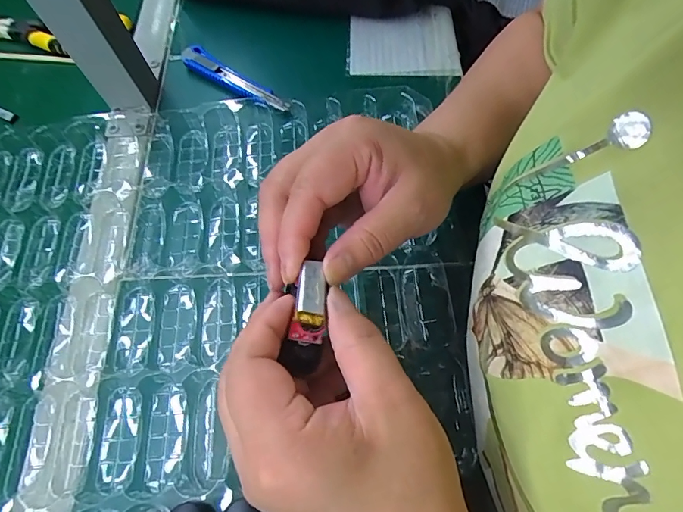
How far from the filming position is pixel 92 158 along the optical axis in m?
0.40

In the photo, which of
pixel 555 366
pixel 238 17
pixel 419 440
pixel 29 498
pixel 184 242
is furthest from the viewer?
pixel 238 17

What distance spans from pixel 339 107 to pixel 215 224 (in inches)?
5.91

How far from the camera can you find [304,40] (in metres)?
0.47

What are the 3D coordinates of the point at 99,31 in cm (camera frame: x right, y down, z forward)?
(-19.6, -18.2, 34.7)

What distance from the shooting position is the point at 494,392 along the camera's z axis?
0.715 feet

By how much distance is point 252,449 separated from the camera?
0.505 feet

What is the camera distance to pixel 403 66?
422 millimetres

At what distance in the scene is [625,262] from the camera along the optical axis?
7.26 inches

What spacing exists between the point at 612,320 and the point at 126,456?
301 millimetres

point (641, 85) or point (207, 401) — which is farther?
point (207, 401)

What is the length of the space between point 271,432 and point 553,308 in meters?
0.14

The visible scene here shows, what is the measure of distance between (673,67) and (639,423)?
0.14m

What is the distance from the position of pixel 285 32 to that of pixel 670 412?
467 mm

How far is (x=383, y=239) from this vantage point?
217mm

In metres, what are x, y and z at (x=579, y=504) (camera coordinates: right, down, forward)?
(0.092, 0.097, 0.166)

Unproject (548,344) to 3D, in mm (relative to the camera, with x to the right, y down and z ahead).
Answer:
(96, 41, 198)

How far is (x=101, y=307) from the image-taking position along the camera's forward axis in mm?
334

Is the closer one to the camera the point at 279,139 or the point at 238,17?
the point at 279,139

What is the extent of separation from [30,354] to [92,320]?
0.162 feet

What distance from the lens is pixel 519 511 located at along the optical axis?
19.4cm

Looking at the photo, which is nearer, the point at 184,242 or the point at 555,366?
the point at 555,366

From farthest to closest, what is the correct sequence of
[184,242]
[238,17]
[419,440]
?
[238,17]
[184,242]
[419,440]
